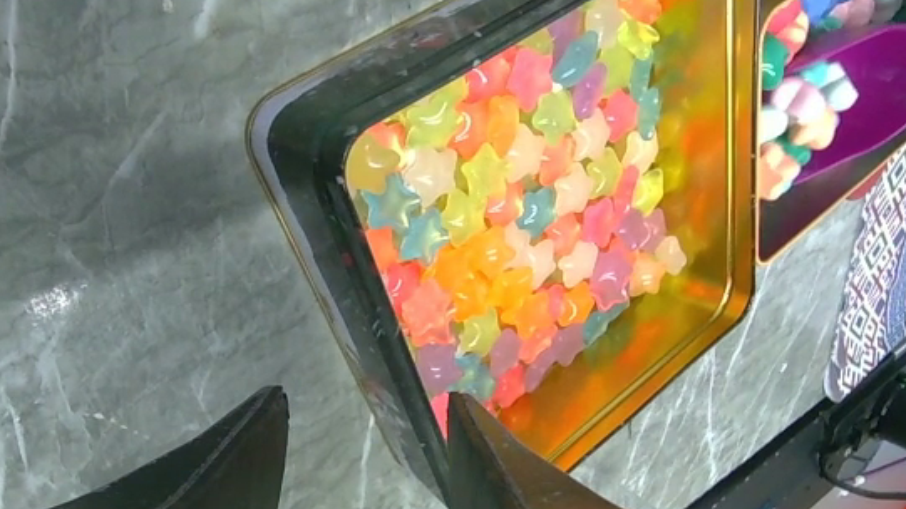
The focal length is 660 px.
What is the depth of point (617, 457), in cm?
39.1
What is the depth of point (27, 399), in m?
0.188
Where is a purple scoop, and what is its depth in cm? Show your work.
Pixel: (885, 59)
Edge pixels: (857, 31), (866, 151)
Apparent size = sqrt((866 - 857)^2 + (151 - 31)^2) = 120 px
Actual size ≈ 5.9 cm
Depth = focal length * actual size / apparent size = 660 * 5.9 / 120 = 32.5 cm
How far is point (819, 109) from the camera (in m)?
0.305
